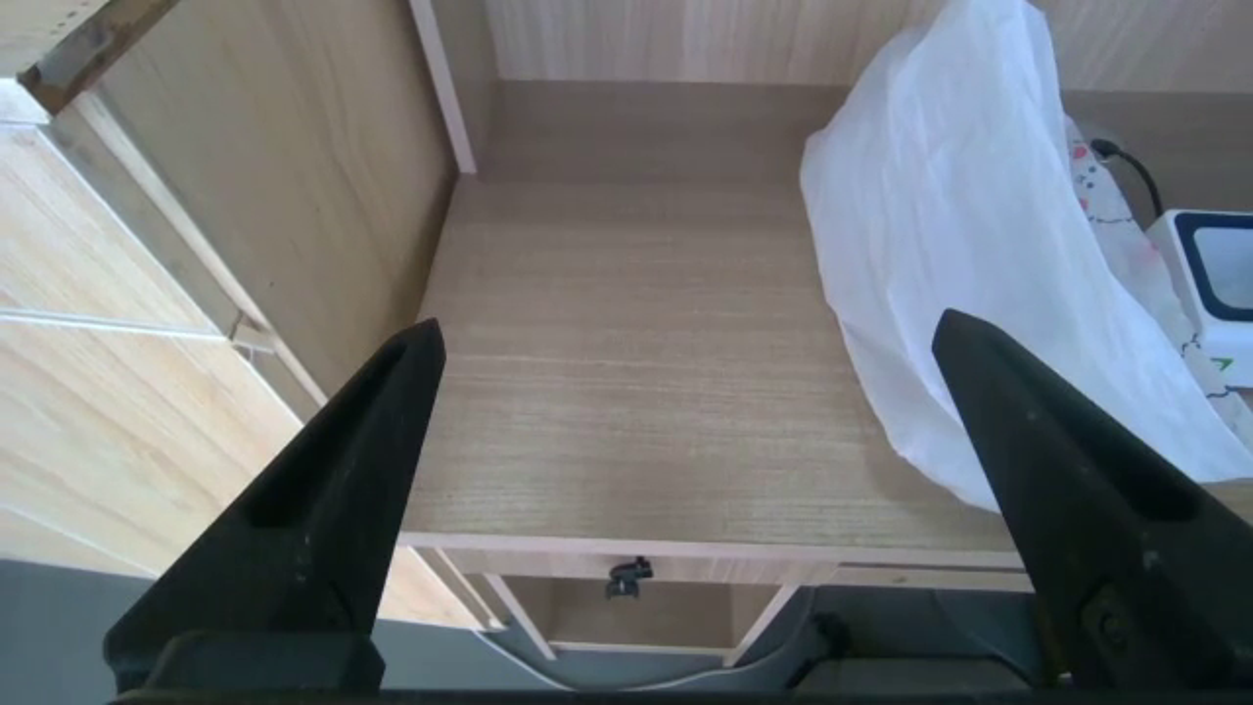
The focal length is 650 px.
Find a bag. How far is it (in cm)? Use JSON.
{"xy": [979, 255], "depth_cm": 35.2}
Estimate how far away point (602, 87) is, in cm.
64.3
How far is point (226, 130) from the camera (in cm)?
30.6
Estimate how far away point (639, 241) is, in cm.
52.5
